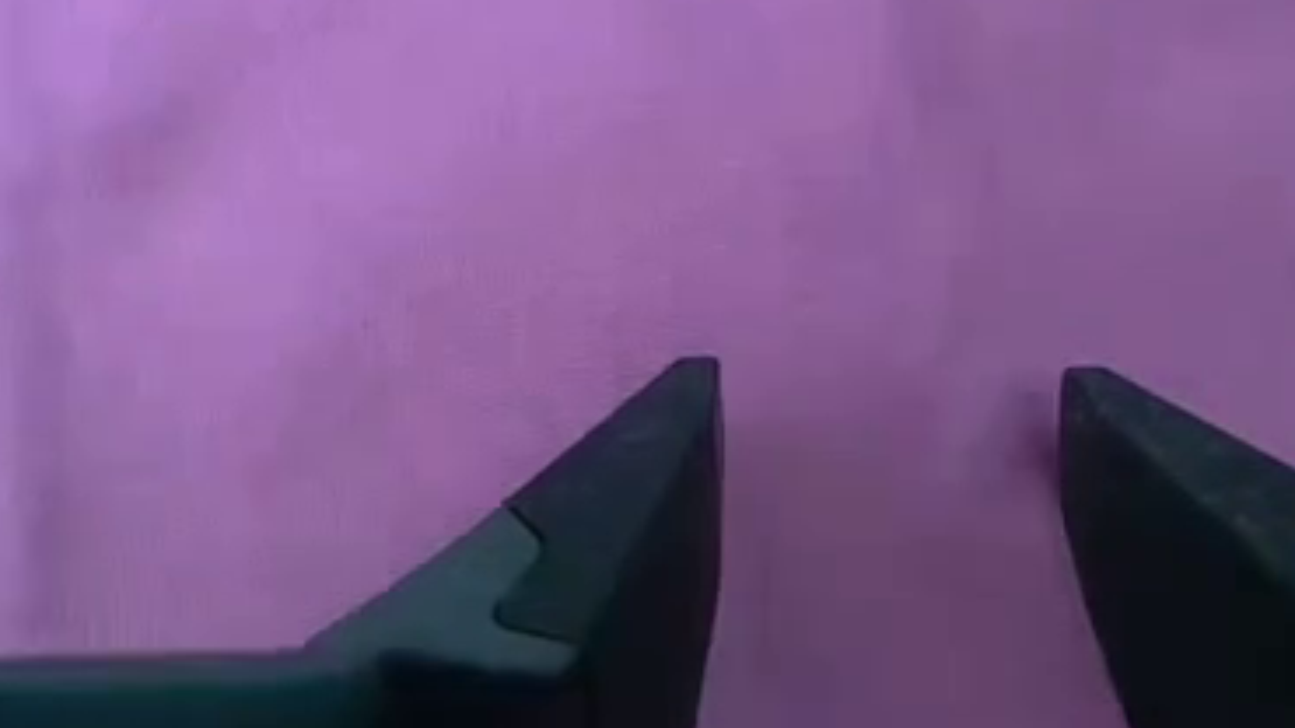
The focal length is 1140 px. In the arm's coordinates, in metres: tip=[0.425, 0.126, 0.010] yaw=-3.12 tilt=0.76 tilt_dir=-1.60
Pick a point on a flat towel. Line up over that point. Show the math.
Flat towel: at (883, 341)
Spot straight below the gripper: (881, 429)
Offset right in the image ≈ 0.001 m
Offset up in the image ≈ 0.010 m
Image right, in the arm's axes = (cos(yaw), sin(yaw)) = (cos(-3.12), sin(-3.12)) = (-1.000, -0.022)
Image up, in the arm's axes = (-sin(yaw), cos(yaw)) = (0.022, -1.000)
Move = offset right · image right + offset up · image up = 0.001 · (-1.000, -0.022) + 0.010 · (0.022, -1.000) = (-0.001, -0.010) m
Target = tip + move = (0.425, 0.126) + (-0.001, -0.010) = (0.424, 0.116) m
Distance to move = √((-0.001)² + (-0.010)²) = 0.010 m
Lined up already (within 0.02 m)? 0.010 < 0.02, so yes
